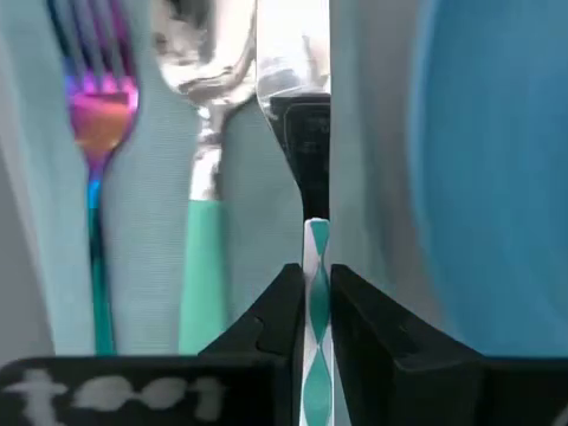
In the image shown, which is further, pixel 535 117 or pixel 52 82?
pixel 52 82

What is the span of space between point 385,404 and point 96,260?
0.374ft

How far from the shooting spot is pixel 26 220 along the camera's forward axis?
140 mm

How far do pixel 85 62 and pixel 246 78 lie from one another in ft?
0.185

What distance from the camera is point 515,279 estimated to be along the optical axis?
4.55 inches

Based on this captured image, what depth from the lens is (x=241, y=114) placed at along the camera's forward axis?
12.5 centimetres

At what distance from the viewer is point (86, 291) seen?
0.140 metres

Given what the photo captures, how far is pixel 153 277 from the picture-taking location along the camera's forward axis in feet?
0.449

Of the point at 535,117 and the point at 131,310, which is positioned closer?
the point at 535,117

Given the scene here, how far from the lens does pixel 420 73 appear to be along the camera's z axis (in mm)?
116

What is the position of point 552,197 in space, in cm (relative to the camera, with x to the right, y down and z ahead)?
(7.9, -0.5, 11.2)

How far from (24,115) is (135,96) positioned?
0.045m

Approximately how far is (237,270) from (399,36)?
3.63 inches

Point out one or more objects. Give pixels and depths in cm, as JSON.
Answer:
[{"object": "iridescent fork", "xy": [98, 107], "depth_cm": 13.0}, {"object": "spoon", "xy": [204, 141], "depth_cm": 12.7}, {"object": "knife", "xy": [301, 71], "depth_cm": 10.6}]

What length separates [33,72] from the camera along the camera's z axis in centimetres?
13.4

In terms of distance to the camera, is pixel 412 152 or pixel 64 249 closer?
pixel 412 152

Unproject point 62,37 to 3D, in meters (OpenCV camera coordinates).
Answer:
(-0.076, -0.060, 0.130)

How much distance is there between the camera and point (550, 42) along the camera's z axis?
0.108 m
